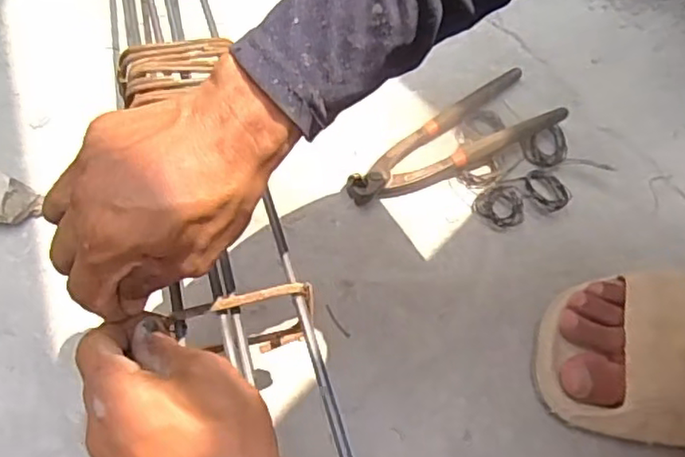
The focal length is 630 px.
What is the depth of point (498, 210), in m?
0.566
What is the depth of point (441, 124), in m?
0.576
